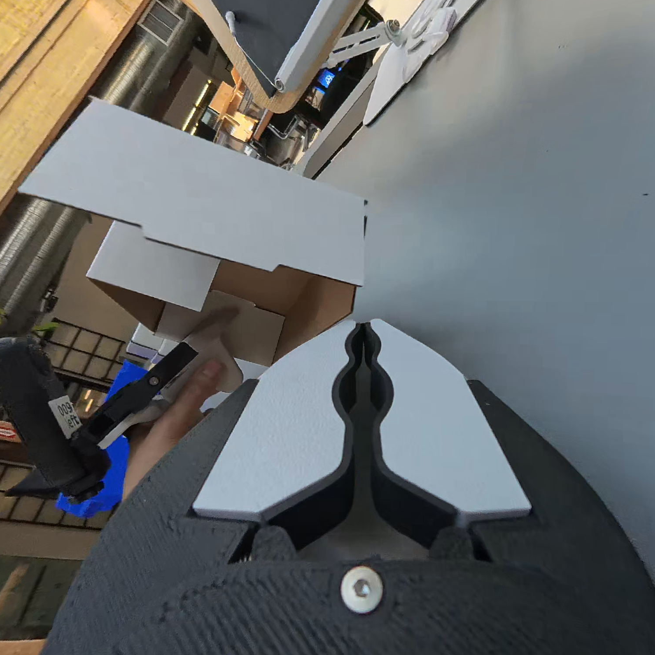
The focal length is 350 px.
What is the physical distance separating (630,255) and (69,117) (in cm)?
704.4

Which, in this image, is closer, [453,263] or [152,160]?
[152,160]

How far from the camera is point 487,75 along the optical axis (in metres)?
0.244

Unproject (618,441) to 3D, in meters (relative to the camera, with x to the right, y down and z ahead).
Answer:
(0.083, 0.033, 0.090)

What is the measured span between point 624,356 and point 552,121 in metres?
0.133

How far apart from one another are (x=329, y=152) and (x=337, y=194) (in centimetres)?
47.2

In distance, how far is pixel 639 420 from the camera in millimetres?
88

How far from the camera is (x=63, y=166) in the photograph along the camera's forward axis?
0.113 m

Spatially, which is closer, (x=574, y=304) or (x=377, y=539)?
(x=574, y=304)

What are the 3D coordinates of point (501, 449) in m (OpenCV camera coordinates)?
(0.038, 0.026, 0.071)

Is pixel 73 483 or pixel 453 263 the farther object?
pixel 73 483

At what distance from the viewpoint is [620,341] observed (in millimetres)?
101

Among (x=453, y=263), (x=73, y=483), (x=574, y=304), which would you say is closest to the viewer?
(x=574, y=304)

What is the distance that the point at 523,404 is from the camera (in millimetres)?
120

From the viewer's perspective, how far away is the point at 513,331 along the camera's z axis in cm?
13.7

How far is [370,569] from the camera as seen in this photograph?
0.050 metres

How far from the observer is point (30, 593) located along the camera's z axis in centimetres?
490.2

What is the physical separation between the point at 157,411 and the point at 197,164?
0.219 meters

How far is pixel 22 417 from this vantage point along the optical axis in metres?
0.266

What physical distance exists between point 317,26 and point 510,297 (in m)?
0.314

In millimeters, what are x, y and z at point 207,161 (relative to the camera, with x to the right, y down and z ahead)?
(-40, -57, 130)

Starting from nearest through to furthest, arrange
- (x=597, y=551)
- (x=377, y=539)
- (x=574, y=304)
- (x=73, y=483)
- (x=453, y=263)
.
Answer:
(x=597, y=551)
(x=574, y=304)
(x=377, y=539)
(x=453, y=263)
(x=73, y=483)

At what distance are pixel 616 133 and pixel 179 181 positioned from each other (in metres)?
0.167
